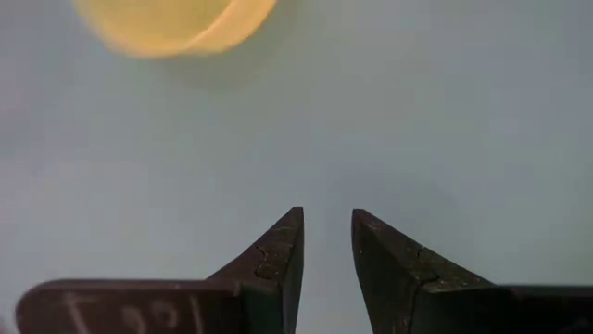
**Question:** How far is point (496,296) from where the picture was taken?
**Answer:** About 3.7 cm

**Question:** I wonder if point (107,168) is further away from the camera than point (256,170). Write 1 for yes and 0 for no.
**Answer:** 1

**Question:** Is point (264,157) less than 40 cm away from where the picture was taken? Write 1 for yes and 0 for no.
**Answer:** 1

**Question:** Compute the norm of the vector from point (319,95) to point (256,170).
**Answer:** About 6.2 cm

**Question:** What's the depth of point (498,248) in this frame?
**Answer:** About 16.2 cm

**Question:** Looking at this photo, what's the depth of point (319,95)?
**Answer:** About 17.7 cm

